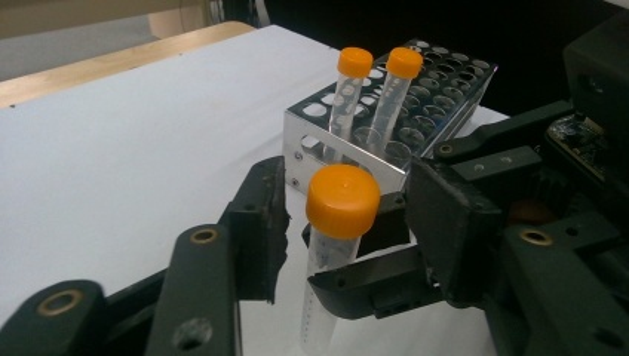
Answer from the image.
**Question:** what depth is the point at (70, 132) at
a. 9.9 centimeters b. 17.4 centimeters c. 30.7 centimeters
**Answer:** c

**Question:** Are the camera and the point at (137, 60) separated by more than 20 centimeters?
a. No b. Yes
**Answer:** b

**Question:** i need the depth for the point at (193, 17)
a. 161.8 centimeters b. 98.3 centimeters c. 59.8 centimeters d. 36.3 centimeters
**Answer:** a

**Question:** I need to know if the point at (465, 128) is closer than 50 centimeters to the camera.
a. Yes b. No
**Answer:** a

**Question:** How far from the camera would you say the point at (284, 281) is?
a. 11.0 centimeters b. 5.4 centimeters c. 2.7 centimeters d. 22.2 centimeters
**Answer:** d

